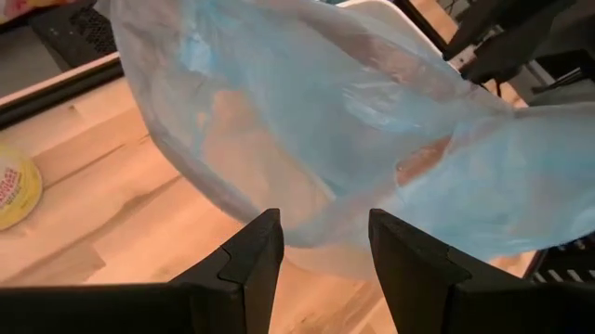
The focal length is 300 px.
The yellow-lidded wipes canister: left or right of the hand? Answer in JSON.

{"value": "left"}

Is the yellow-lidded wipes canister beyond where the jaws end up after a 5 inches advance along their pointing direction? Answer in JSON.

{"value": true}

